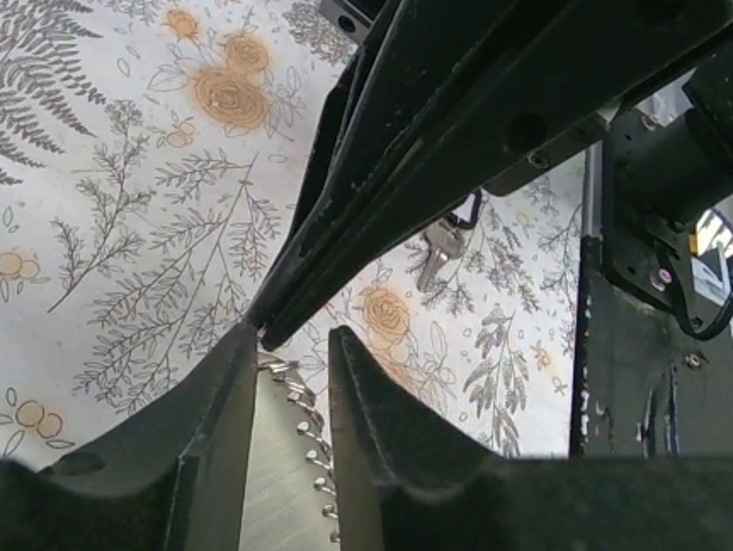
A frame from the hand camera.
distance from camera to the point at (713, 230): 0.524m
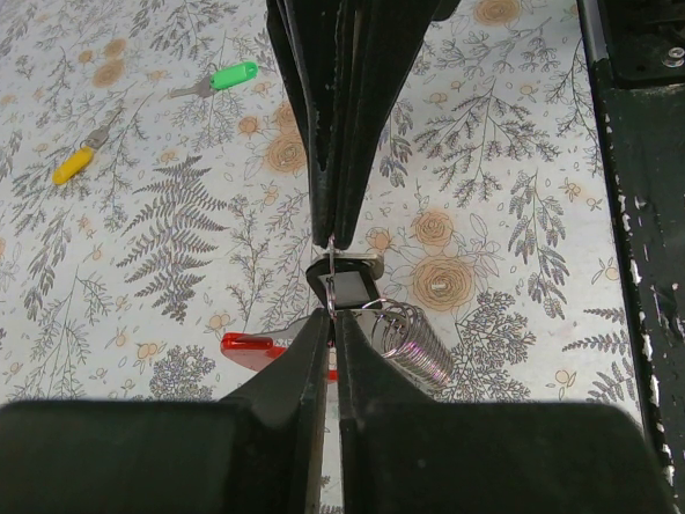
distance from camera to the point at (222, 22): 0.476m
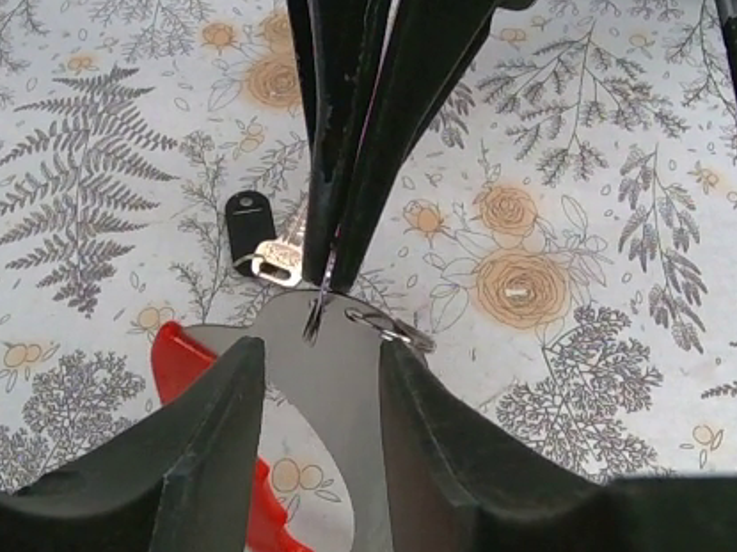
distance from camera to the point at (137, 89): 0.371m
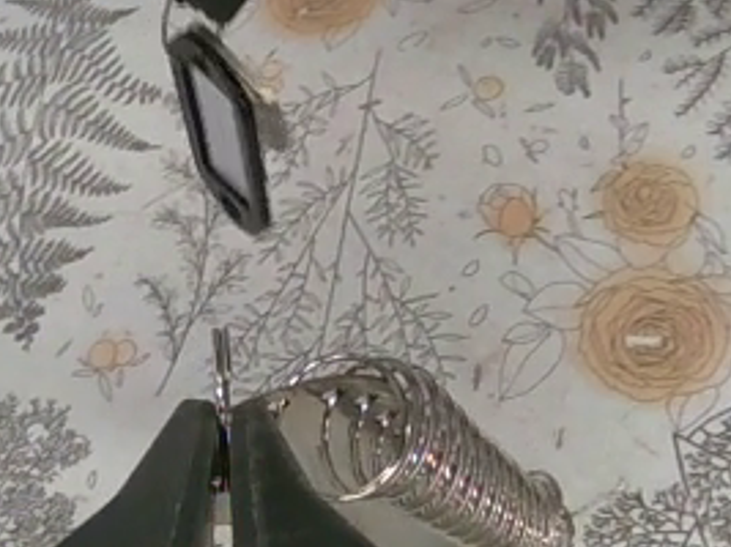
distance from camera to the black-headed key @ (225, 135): 0.173m
